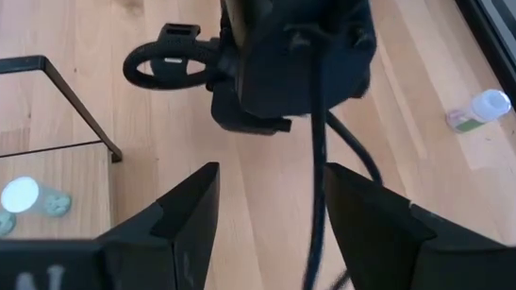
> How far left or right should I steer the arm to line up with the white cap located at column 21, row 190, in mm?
177 millimetres to the left
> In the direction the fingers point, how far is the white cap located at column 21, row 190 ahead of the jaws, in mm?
Approx. 101 millimetres
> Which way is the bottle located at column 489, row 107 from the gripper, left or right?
Right
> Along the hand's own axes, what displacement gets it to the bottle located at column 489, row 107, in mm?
274 millimetres to the right, 47 millimetres down and 239 millimetres forward
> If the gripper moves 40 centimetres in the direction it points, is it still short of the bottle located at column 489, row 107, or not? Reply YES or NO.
NO
